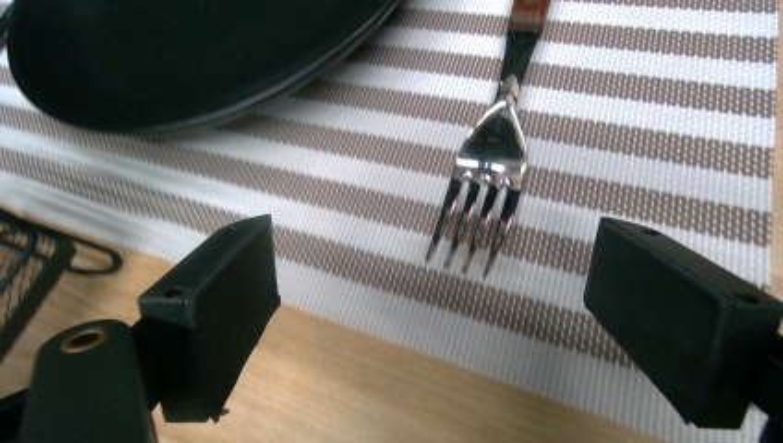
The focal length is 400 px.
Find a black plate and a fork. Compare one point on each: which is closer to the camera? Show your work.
Black plate: pixel (148, 67), depth: about 18.5 cm
Fork: pixel (490, 161), depth: about 13.8 cm
Comparison: 13.8 < 18.5
Closer: fork
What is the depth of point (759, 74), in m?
0.14
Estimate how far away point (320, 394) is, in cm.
12.6
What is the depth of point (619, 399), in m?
0.11
